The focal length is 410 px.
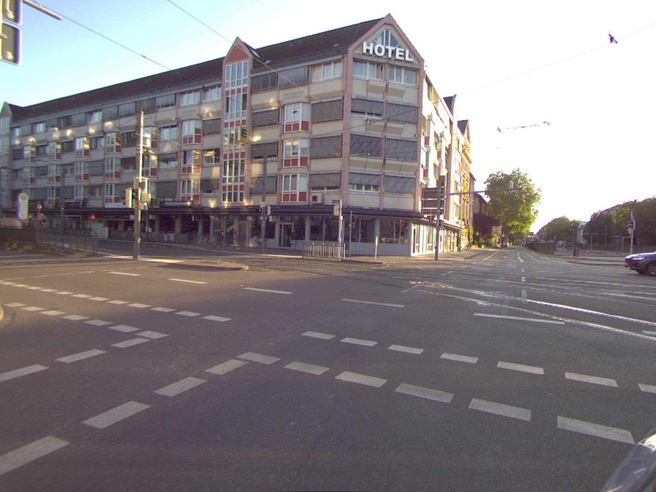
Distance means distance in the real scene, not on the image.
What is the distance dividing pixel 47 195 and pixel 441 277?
198 ft

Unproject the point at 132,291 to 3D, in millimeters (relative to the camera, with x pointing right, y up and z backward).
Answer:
(-4713, -1048, -9774)

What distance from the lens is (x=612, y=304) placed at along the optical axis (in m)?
9.35

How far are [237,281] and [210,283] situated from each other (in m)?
0.91

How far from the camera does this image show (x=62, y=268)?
46.4 ft

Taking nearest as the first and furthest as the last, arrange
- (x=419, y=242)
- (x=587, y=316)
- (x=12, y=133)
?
1. (x=587, y=316)
2. (x=419, y=242)
3. (x=12, y=133)

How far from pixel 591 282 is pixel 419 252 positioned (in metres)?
23.9

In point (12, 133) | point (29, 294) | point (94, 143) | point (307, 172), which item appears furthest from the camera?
point (12, 133)

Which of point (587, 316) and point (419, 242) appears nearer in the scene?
point (587, 316)

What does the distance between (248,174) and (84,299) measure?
30.7 m

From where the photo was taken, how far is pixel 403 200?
34950 mm

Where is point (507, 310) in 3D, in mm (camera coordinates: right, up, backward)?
(3657, -1251, -8324)

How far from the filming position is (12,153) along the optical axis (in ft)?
202

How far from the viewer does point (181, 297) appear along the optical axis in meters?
9.03

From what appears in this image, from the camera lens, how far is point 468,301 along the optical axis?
9.31 metres

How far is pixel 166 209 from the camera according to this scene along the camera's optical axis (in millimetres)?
43027

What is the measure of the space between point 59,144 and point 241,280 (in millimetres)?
57301

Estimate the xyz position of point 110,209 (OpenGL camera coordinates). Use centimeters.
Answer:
(-2568, 418, -4780)

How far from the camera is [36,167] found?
5805 centimetres

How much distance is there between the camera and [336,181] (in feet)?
112

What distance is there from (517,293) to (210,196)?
1396 inches

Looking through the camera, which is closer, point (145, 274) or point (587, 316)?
point (587, 316)

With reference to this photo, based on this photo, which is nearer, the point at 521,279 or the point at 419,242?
the point at 521,279
